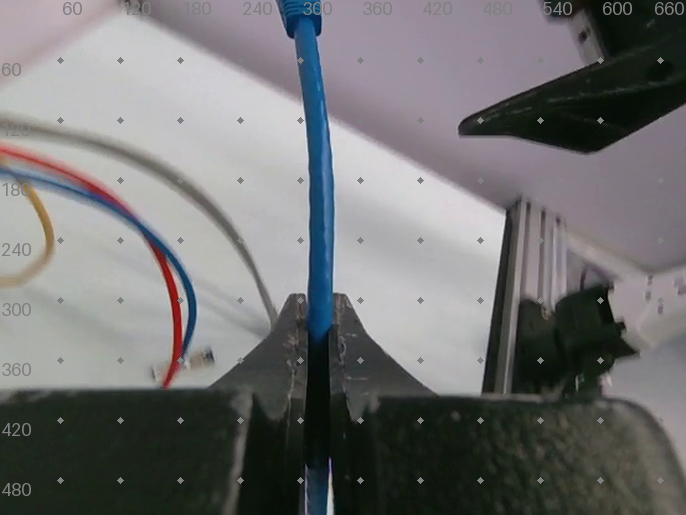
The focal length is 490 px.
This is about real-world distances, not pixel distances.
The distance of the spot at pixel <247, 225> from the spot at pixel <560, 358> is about 16.0 in.
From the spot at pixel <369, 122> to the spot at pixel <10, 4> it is 20.4 in.
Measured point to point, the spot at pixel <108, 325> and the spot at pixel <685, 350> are 32.9 in apart.
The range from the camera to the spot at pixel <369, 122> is 32.2 in.
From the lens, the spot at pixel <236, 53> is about 31.3 in away.
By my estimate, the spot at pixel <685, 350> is 30.7 in from the camera.
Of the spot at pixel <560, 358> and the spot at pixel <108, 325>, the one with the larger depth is the spot at pixel <560, 358>.
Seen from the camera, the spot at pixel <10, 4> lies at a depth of 21.2 in.
